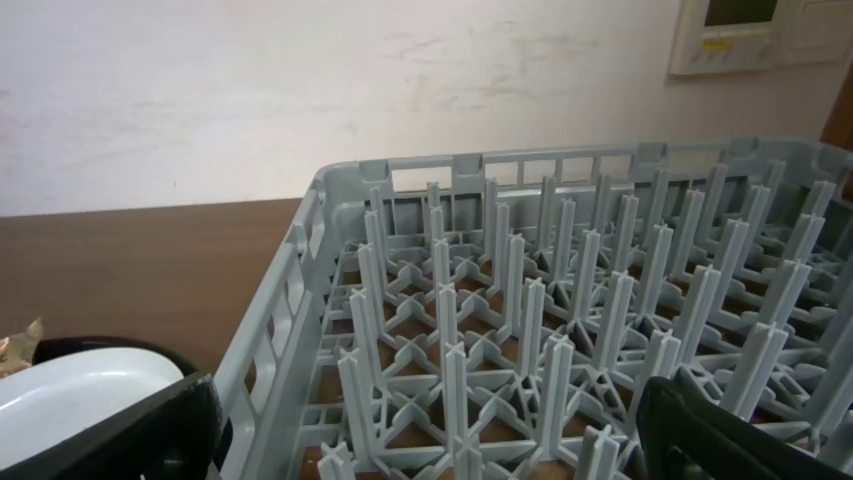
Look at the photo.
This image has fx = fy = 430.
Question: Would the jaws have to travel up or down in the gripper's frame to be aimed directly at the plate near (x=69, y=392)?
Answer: down

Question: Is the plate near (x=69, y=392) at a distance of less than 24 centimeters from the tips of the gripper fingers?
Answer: no

